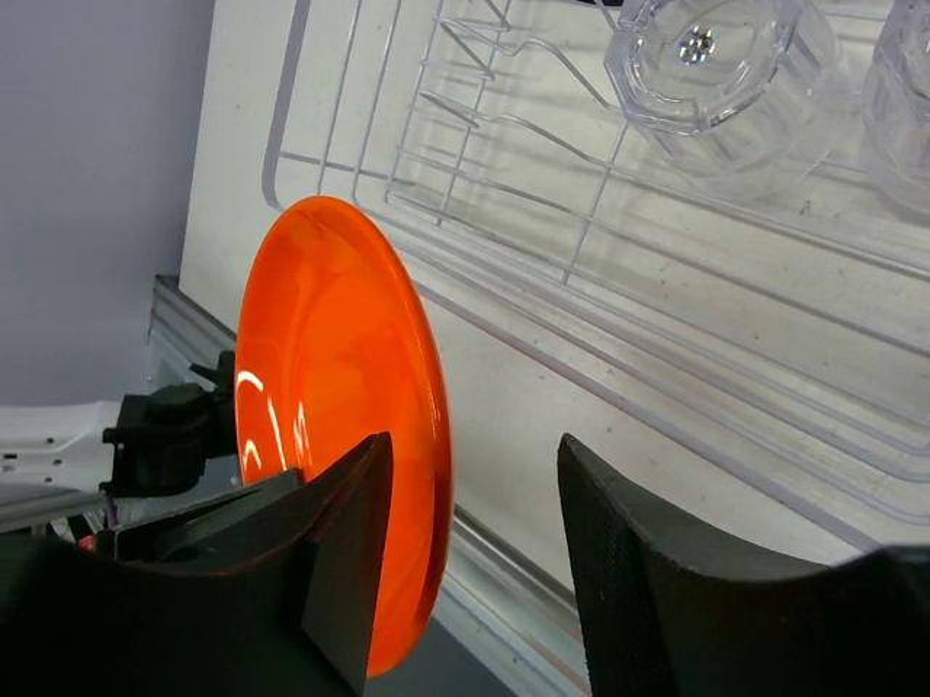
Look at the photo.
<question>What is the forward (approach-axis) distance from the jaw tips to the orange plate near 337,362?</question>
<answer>48 mm.</answer>
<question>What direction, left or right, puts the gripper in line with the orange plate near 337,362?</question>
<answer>Left.</answer>
